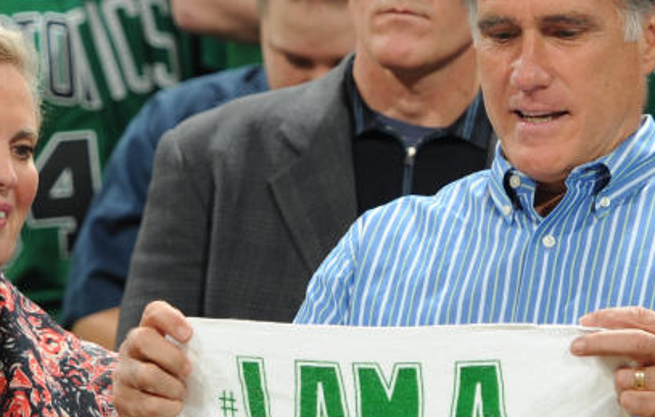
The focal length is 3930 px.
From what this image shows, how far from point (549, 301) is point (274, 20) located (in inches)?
128

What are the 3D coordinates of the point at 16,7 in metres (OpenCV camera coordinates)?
(-0.80, -0.52, 10.18)

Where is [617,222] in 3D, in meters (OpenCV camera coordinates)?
(0.42, 0.02, 5.67)

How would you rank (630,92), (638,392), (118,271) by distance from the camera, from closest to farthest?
1. (638,392)
2. (630,92)
3. (118,271)

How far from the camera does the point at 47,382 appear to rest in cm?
638

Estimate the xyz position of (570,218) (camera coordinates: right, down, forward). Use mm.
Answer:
(354, 14, 5723)

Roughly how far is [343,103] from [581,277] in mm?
2043

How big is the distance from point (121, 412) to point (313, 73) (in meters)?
3.39

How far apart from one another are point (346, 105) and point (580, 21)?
1927 millimetres

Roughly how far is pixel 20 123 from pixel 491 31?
3.34 feet

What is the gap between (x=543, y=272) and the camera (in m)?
5.68

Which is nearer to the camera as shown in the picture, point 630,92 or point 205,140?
point 630,92

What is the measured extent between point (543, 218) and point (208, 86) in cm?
358

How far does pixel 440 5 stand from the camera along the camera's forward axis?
7453 mm

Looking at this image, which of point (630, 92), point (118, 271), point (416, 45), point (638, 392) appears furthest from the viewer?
point (118, 271)

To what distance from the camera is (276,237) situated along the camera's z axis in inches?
289

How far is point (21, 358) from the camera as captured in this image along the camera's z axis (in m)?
6.37

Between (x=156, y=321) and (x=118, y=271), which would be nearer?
(x=156, y=321)

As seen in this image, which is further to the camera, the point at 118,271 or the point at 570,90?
the point at 118,271

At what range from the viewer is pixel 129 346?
543cm

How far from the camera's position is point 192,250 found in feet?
24.4

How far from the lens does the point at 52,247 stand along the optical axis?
32.3 ft

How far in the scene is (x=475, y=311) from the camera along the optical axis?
572 centimetres
